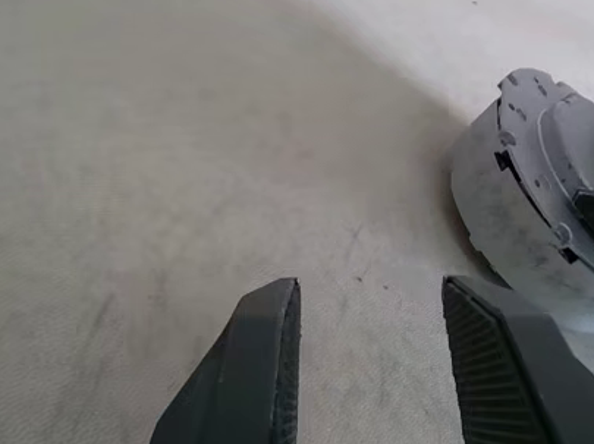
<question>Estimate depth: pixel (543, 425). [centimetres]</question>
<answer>6 centimetres</answer>
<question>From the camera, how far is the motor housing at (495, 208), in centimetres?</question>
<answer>18 centimetres</answer>
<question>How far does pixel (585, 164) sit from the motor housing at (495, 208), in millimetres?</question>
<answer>36 millimetres</answer>
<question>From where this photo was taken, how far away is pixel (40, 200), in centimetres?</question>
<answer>13 centimetres</answer>
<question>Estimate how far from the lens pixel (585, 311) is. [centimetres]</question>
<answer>18 centimetres</answer>
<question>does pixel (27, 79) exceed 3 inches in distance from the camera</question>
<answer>Yep</answer>
